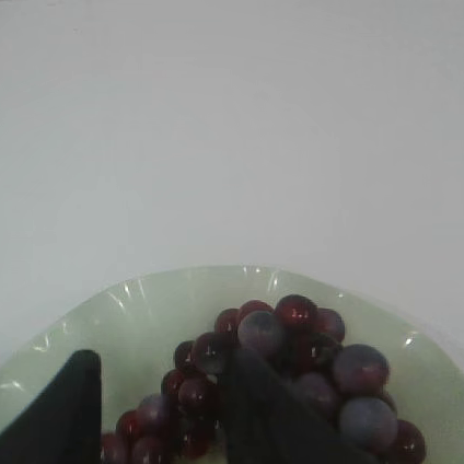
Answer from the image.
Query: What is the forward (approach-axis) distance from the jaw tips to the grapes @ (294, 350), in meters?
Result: 0.089 meters
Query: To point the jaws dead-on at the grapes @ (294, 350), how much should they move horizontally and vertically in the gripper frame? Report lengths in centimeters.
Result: right: 5.4 centimeters, down: 4.2 centimeters
